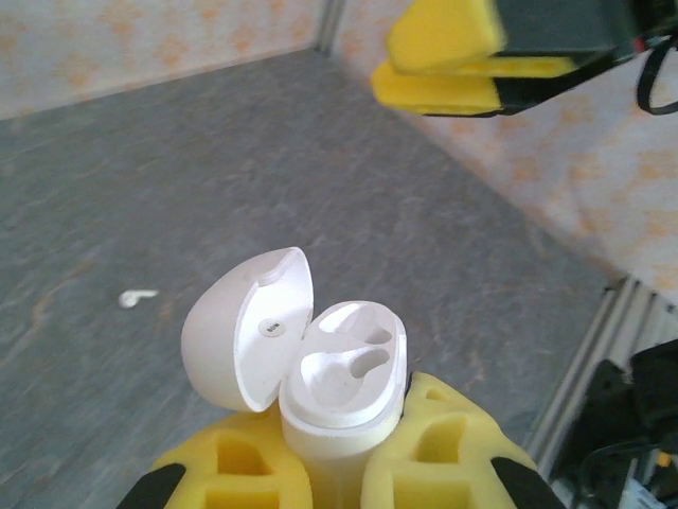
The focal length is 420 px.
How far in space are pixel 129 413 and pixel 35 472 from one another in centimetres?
7.4

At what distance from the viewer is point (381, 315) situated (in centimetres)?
8.7

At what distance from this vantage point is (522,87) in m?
0.201

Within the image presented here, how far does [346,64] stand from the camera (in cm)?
86.8

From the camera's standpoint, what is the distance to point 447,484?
5.5 centimetres

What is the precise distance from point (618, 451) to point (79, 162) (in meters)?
0.706

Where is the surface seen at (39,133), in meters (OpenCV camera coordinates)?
(-0.371, -0.154, 0.520)

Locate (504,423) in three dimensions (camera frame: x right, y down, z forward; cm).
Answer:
(19.0, 18.7, 46.1)

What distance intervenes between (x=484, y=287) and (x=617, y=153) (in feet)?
0.994

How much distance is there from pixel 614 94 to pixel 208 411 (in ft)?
2.222

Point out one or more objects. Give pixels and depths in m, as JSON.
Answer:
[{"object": "white charging case", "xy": [344, 371], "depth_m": 0.075}]

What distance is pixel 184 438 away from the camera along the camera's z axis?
0.364 meters

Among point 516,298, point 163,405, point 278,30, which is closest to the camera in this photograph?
point 163,405

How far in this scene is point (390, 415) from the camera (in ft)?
0.214

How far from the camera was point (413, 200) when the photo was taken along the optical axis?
25.43 inches

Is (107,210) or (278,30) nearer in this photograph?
(107,210)

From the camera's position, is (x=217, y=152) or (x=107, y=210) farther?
(x=217, y=152)

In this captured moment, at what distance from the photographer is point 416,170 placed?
0.696 meters
